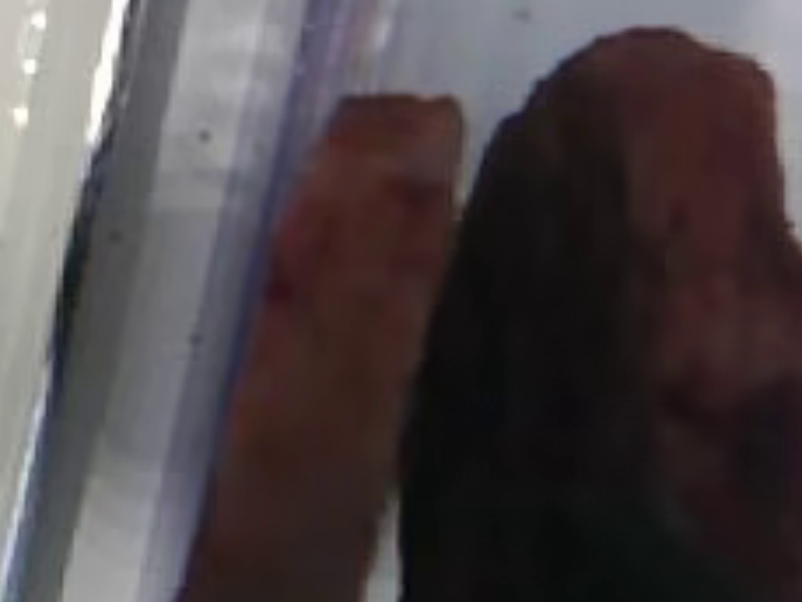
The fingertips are 101 mm off the work surface.
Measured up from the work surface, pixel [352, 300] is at 84 mm.
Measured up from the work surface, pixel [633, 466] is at 86 mm.
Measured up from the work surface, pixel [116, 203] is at 0 mm.
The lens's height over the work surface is 216 mm.
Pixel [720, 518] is 94 mm above the work surface.
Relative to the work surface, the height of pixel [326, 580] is 91 mm.
